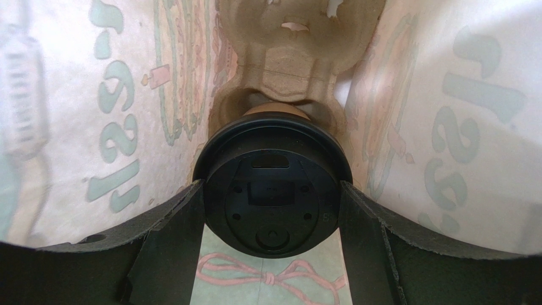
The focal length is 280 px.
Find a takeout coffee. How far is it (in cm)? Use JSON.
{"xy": [273, 162], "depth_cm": 13.1}
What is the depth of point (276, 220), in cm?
14.4
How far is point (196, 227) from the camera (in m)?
0.124
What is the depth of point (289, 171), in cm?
13.1
